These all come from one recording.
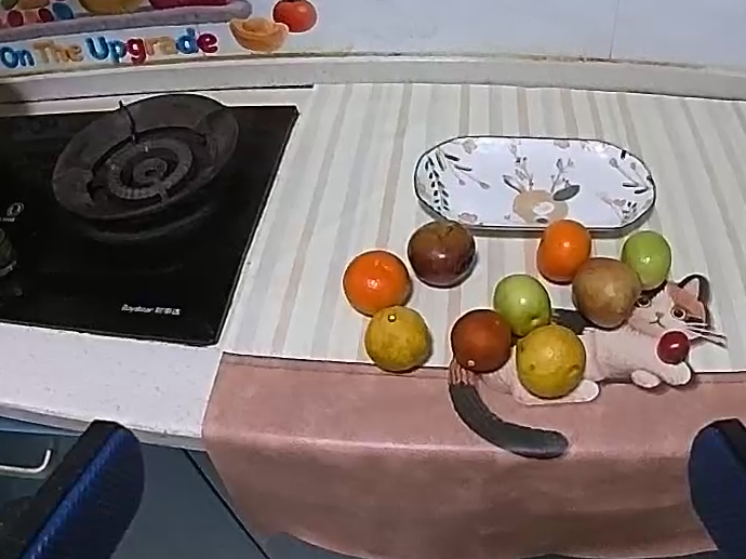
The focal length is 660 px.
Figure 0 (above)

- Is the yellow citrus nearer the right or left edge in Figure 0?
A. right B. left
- A. right
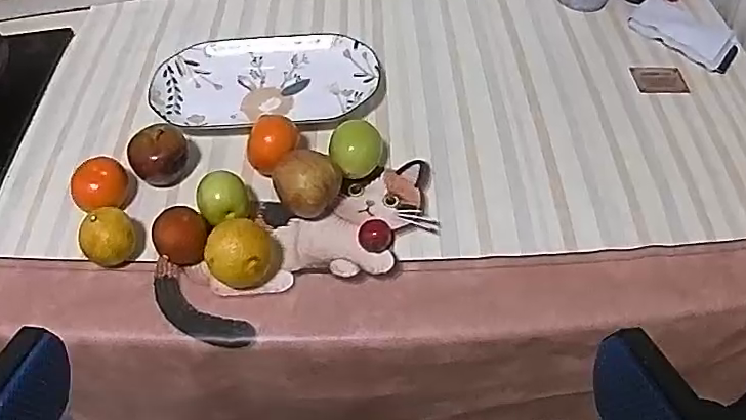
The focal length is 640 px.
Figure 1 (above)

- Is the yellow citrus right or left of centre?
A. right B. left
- B. left
